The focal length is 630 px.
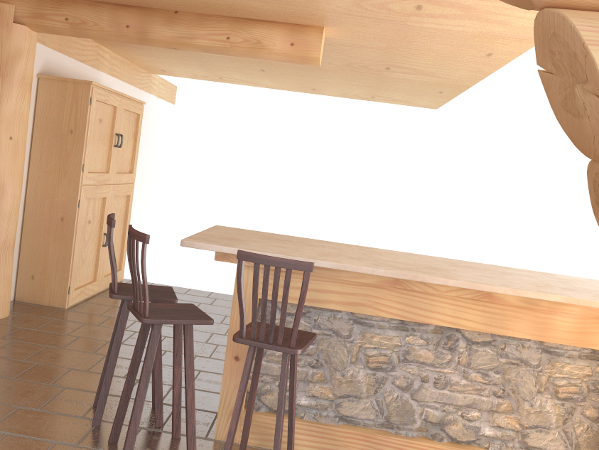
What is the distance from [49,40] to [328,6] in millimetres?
3416

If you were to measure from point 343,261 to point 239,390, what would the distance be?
3.33ft

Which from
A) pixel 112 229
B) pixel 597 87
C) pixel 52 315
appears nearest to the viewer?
pixel 597 87

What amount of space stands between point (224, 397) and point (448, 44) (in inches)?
139

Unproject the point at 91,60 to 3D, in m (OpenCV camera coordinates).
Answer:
(-2.60, -2.06, 7.73)

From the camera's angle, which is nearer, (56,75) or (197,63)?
(56,75)

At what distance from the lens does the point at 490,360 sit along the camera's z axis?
3.95 metres

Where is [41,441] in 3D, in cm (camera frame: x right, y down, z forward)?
(-151, 127, 366)

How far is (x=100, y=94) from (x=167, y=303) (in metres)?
3.61

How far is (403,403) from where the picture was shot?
13.1 ft

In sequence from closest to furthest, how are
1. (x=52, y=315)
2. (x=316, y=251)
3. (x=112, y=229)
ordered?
1. (x=112, y=229)
2. (x=316, y=251)
3. (x=52, y=315)

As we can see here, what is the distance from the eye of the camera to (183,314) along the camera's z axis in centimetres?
364

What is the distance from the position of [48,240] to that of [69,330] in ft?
3.86

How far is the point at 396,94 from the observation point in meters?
9.00

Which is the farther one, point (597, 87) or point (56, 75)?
point (56, 75)

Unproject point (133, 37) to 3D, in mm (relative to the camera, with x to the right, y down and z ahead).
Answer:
(-1499, -1691, 5596)

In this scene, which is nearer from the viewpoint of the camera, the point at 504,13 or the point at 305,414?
the point at 305,414

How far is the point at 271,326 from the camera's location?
129 inches

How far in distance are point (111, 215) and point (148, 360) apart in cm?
106

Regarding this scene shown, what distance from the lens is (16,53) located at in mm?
5664

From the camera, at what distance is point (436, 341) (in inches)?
158

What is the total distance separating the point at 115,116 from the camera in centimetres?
722

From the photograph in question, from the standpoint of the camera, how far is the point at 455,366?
4.01 metres
